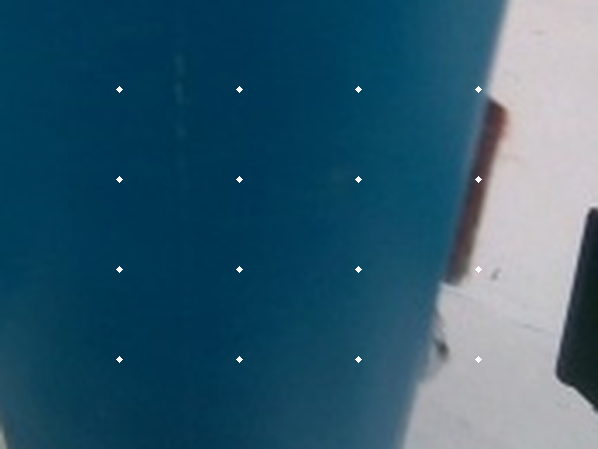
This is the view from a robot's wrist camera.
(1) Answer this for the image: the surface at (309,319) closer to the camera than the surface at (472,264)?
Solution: Yes
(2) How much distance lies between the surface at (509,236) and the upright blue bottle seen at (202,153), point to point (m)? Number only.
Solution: 0.189
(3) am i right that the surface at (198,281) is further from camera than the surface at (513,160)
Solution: No
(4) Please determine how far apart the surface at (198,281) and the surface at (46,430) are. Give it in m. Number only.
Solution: 0.032
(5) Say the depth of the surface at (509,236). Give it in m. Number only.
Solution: 0.223
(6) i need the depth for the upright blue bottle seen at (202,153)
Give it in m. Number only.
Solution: 0.044
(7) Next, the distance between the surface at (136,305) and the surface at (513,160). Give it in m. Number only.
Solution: 0.221
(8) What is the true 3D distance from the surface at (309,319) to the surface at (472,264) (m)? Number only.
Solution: 0.175
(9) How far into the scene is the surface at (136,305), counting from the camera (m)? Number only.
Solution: 0.042
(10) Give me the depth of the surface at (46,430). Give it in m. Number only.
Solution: 0.064
